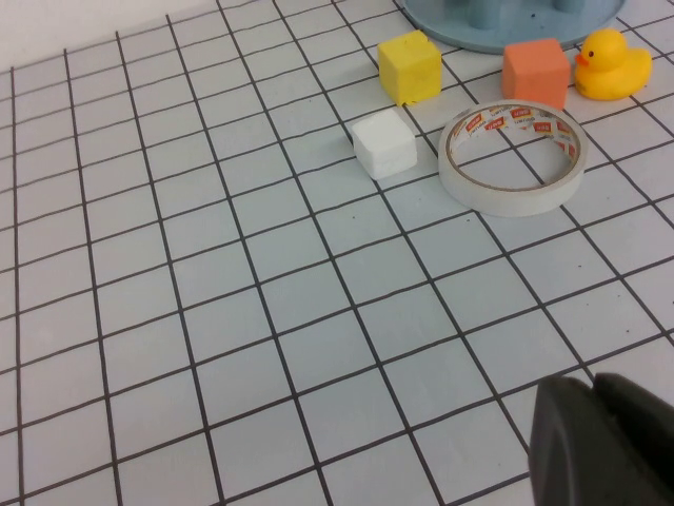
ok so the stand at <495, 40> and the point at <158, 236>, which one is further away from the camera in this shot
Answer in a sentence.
Between the stand at <495, 40> and the point at <158, 236>, the greater distance from the camera belongs to the stand at <495, 40>.
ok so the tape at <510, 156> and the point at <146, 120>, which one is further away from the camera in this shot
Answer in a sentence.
Between the tape at <510, 156> and the point at <146, 120>, the greater distance from the camera belongs to the point at <146, 120>.
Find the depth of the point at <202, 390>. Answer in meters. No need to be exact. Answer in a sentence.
Looking through the camera, the point at <202, 390> is about 0.34 meters away.
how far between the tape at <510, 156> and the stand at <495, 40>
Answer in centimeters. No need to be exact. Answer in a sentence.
Measured point to point, the tape at <510, 156> and the stand at <495, 40> are 13 centimeters apart.
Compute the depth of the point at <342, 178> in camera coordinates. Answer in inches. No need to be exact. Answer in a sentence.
In this image, the depth of the point at <342, 178> is roughly 17 inches.
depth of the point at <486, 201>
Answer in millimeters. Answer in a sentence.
From where the picture was taken, the point at <486, 201> is about 394 millimeters away.
